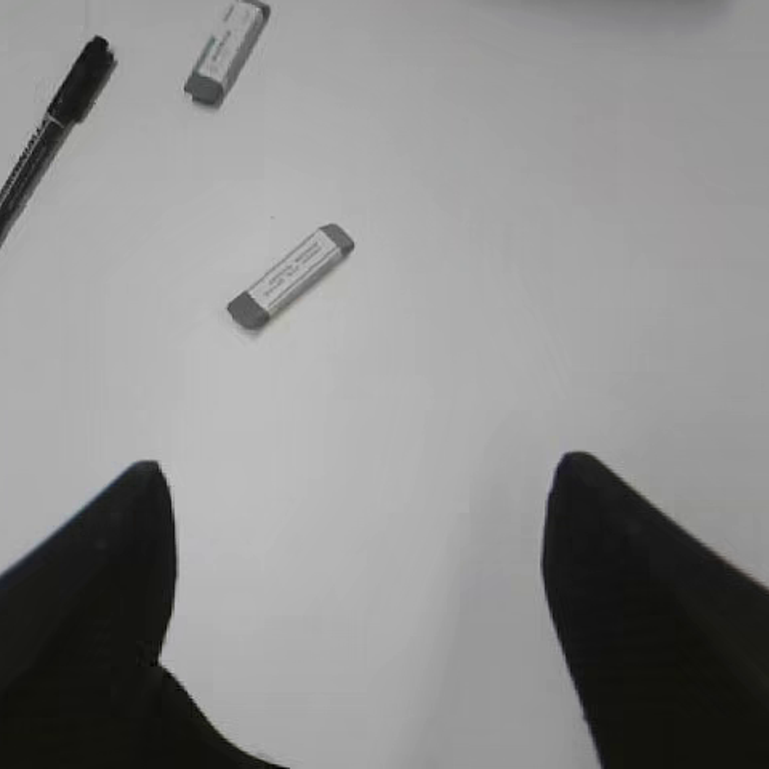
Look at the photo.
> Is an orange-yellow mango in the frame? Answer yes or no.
no
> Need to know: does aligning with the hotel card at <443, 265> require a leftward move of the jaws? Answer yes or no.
This photo doesn't show any hotel card.
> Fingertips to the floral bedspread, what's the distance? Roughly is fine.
I can't tell, because I don't see any floral bedspread.
